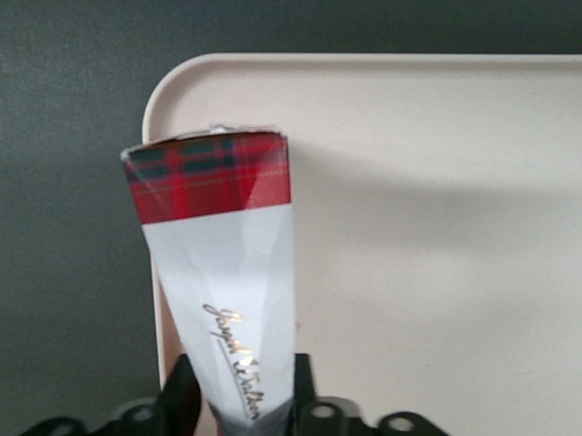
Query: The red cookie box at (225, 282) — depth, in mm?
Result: 108 millimetres.
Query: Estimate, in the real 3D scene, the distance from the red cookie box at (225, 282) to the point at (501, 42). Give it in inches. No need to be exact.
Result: 7 inches.
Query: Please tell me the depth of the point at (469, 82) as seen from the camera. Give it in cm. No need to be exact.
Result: 21 centimetres.
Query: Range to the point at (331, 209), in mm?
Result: 213 millimetres.
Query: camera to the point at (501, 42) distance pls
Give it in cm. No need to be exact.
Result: 21 centimetres.
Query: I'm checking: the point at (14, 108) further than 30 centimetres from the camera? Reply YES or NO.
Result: NO.
